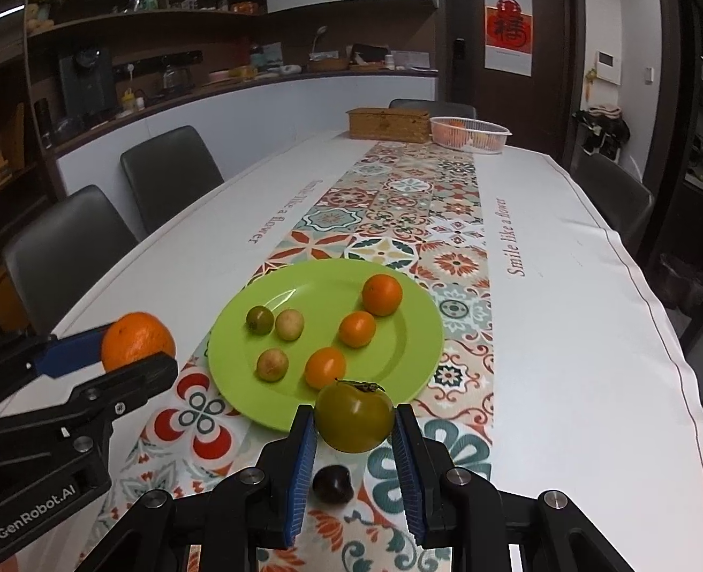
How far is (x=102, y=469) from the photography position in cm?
6.5

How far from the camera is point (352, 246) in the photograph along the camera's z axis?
0.457m

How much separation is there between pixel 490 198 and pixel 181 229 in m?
0.596

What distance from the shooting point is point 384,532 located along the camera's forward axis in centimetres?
17.1

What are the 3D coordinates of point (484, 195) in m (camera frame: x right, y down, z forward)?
(0.265, -0.186, 0.610)

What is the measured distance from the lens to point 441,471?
77 millimetres

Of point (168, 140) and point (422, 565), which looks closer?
point (422, 565)

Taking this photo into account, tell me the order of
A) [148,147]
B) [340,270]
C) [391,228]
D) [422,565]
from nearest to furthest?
[422,565] < [340,270] < [391,228] < [148,147]

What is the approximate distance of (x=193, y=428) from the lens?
24.0 cm

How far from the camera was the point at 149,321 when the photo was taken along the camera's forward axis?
0.133 meters

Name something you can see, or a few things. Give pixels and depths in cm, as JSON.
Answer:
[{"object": "plate", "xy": [403, 342], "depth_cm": 29.3}, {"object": "green tomato-like fruit", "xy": [355, 417], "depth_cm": 10.2}]

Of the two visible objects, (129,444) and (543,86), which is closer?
(129,444)

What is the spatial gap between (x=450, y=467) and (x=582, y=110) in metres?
2.395

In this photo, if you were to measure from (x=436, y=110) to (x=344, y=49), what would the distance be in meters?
1.190

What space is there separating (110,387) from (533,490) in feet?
0.875

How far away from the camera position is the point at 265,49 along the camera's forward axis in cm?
191.7

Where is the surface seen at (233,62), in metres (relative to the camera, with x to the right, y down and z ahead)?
(-0.811, -1.584, 1.810)

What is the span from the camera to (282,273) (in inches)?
14.75
